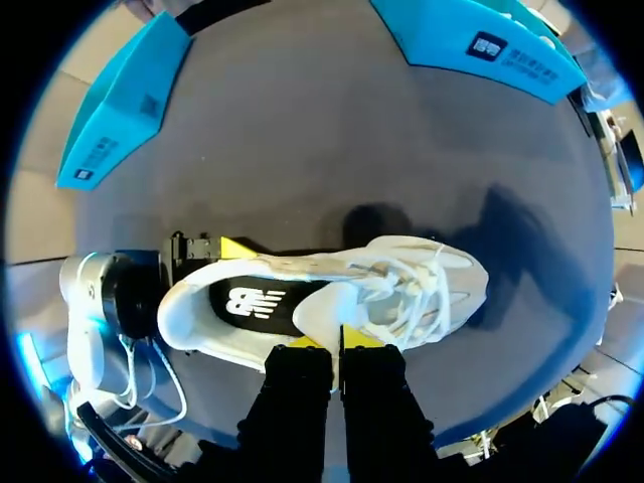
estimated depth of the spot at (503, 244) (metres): 0.206
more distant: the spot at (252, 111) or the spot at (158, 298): spot at (252, 111)
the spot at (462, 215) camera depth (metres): 0.208
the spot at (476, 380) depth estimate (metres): 0.215
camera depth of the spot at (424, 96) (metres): 0.202
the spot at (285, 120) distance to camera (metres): 0.214
